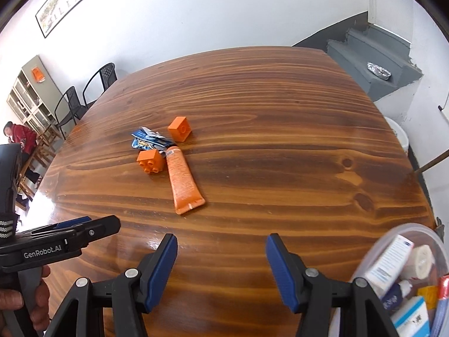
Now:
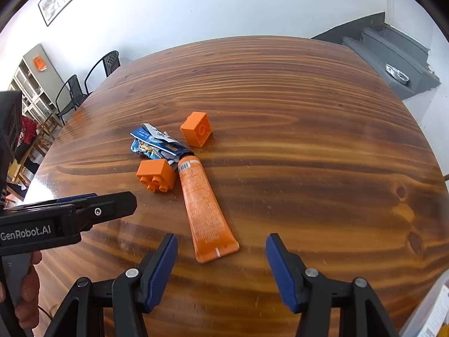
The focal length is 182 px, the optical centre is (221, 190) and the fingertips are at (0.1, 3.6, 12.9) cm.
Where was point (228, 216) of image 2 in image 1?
[199, 184]
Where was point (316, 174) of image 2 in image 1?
[265, 153]
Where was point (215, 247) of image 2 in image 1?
[188, 203]
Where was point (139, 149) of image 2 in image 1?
[138, 145]
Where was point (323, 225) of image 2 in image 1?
[268, 187]
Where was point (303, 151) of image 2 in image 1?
[256, 138]
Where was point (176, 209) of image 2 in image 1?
[164, 183]
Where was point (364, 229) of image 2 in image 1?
[305, 189]
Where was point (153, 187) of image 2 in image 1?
[148, 169]
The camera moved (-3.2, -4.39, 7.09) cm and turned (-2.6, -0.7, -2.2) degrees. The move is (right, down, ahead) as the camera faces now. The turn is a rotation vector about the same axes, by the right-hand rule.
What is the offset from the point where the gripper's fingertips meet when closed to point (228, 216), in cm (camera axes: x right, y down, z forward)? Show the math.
In image 1: (199, 184)
Lens distortion: small
Without the rotation = (199, 184) rotated by (2.6, 0.7, 2.2) degrees = (202, 175)
Disparity in y = 175 - 216 = -41 px
Pixels from centre = 175 - 190 = -15 px
Depth = (focal length · move down - pixels from centre · move ahead) / disparity = (182 · (-4.39) - (-15) · 7.09) / (-41) = (-798.98 - (-106.35)) / (-41) = -692.63 / (-41) = 16.9 cm
Right of the camera = (x - centre x) · depth / focal length = (228 - 221) · 16.9 / 182 = 0.6 cm
Down from the camera = (y - centre y) · depth / focal length = (216 - 190) · 16.9 / 182 = 2.4 cm
From the fingertips = (right, down, depth) - fingertips = (0.6, 2.4, 16.9) - (0.1, 3.6, 12.9) = (0.5, -1.2, 4.0) cm
Between the fingers? no
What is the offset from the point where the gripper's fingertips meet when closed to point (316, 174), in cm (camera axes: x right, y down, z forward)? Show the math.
In image 1: (265, 153)
Lens distortion: too large to triangulate
Depth by eye ≈ 17.0 cm
Right of the camera ≈ 9.9 cm
Down from the camera ≈ -1.8 cm
From the fingertips = (right, down, depth) - fingertips = (9.9, -1.8, 17.0) - (0.1, 3.6, 12.9) = (9.8, -5.4, 4.1) cm
Between the fingers? no
